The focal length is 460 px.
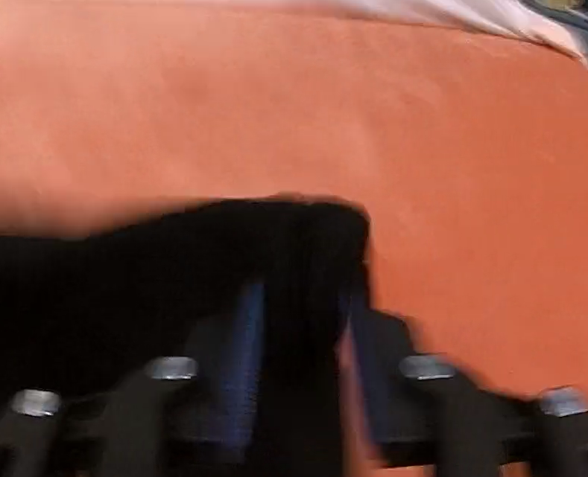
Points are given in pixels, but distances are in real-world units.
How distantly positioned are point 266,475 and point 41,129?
1.495ft

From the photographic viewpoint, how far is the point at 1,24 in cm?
72.4

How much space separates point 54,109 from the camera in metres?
0.515

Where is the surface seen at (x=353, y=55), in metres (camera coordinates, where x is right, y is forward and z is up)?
(0.101, 0.721, 0.304)

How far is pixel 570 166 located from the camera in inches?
21.51

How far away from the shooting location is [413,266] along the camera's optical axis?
0.396m

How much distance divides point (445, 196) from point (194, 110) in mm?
315

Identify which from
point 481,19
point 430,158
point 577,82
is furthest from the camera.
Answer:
point 481,19

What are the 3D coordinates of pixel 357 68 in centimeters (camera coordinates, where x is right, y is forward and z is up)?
(10.0, 68.3, 26.5)

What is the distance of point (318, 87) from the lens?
622mm

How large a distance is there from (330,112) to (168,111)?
0.679 feet

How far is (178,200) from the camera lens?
1.393 feet

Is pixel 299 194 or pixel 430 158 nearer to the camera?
pixel 299 194

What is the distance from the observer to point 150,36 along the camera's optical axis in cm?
70.5

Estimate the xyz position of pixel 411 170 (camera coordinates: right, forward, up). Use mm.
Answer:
(132, 500, 75)

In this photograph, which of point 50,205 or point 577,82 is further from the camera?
point 577,82

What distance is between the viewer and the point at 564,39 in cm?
94.3

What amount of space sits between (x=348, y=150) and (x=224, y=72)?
0.788 ft

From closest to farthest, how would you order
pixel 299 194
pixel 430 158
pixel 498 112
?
1. pixel 299 194
2. pixel 430 158
3. pixel 498 112

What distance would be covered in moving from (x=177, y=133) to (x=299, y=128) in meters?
0.146

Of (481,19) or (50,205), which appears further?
(481,19)

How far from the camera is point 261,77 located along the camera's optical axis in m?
0.625

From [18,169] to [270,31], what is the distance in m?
0.519
